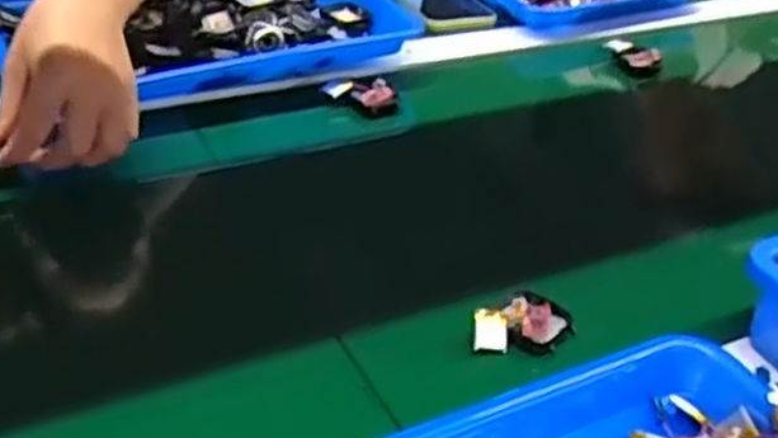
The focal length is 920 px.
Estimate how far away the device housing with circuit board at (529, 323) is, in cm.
53.2
